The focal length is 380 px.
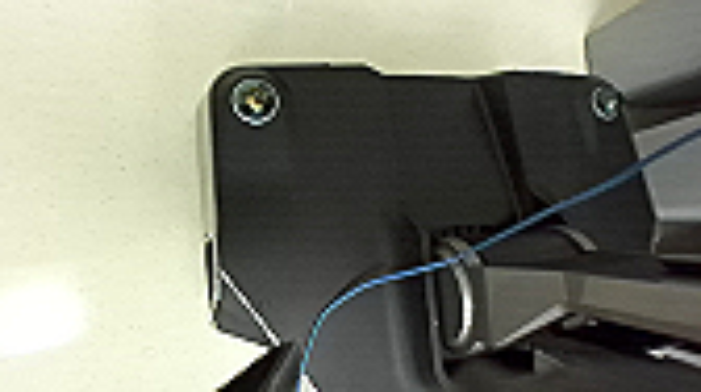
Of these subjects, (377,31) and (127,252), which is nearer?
(127,252)

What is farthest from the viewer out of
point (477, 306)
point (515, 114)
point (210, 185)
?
point (515, 114)

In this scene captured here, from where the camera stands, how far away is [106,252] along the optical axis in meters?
0.642

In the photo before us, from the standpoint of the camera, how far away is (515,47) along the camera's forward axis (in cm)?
93.6

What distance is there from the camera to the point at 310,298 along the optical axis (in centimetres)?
41.9

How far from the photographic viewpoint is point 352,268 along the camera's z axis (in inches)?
17.01

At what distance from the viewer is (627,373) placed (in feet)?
0.787

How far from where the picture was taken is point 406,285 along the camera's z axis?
0.425m

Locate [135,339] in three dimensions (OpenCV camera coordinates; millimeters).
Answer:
(-362, 243, 637)

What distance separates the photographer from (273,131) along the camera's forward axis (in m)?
0.451

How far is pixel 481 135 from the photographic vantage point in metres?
0.570

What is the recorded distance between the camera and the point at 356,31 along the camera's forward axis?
81.8cm

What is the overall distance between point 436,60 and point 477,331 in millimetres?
676

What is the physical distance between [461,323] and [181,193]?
0.529 m

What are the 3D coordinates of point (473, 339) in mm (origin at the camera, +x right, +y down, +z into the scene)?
(119, 140, 367)

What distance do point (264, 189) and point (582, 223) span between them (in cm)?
44.5

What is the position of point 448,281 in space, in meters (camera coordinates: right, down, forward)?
(0.101, 0.088, 0.390)

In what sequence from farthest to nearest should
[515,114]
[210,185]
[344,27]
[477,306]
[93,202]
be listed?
[344,27] → [93,202] → [515,114] → [210,185] → [477,306]

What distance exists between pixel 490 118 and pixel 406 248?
273 mm

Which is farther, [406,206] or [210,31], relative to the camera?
[210,31]

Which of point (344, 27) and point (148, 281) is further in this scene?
point (344, 27)

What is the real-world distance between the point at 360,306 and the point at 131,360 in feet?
1.502

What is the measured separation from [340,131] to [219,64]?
0.387 metres
